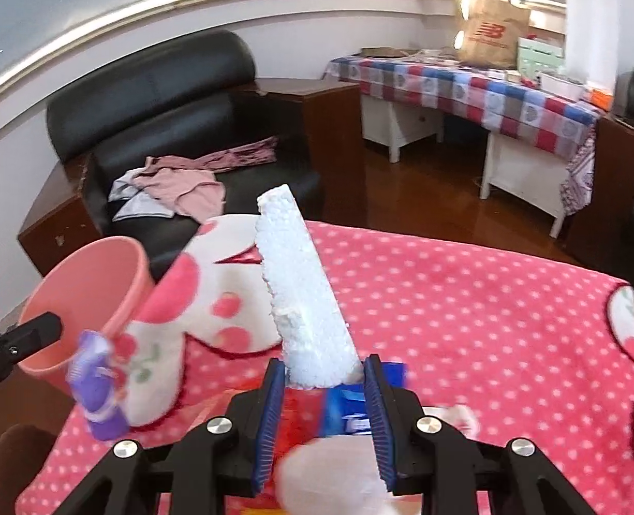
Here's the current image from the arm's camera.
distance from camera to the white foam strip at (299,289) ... 0.137 m
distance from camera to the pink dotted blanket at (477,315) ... 0.254 m
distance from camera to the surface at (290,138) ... 0.836 m
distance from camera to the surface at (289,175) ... 0.805 m
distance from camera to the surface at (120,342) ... 0.265 m
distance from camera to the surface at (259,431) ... 0.076 m
